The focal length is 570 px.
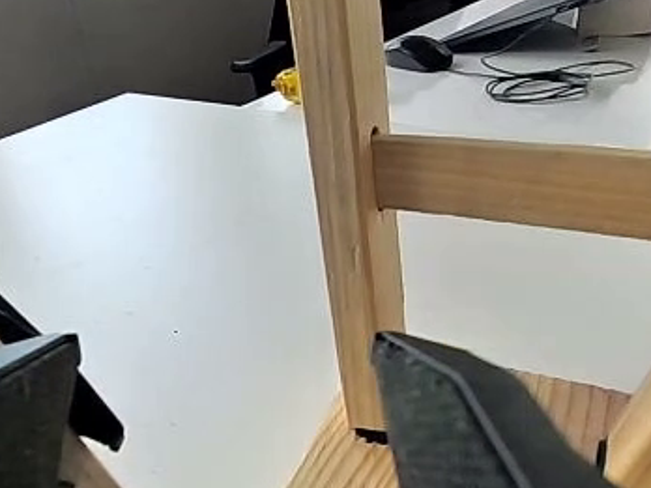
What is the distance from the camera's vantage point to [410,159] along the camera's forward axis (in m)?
0.205

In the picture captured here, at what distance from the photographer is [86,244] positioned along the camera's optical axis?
0.446m

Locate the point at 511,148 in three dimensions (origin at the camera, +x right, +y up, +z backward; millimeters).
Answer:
(57, 29, -193)

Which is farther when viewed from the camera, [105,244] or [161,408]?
[105,244]

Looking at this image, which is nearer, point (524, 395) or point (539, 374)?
point (524, 395)

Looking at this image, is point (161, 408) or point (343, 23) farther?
point (161, 408)

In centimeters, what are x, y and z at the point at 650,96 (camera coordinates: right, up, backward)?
(32.0, 14.3, -64.6)

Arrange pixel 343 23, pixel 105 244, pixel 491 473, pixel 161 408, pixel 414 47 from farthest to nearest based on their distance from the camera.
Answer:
pixel 414 47, pixel 105 244, pixel 161 408, pixel 343 23, pixel 491 473

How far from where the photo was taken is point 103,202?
1.693 feet

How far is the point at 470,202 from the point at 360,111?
48 millimetres

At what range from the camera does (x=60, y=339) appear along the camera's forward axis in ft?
0.295

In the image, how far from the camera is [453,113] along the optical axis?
667mm

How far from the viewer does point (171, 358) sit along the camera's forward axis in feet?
1.049

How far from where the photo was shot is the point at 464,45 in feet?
2.887

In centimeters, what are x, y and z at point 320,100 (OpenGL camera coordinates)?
(-0.2, 4.7, -19.8)

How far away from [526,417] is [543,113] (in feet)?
2.021

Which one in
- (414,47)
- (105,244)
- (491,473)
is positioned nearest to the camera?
(491,473)

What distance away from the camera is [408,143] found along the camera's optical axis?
0.203 meters

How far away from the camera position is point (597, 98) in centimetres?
65.8

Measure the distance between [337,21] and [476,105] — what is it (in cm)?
52.2

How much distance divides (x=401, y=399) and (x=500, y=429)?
0.025m

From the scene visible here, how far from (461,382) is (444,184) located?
0.136 metres

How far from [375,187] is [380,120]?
2.5 centimetres
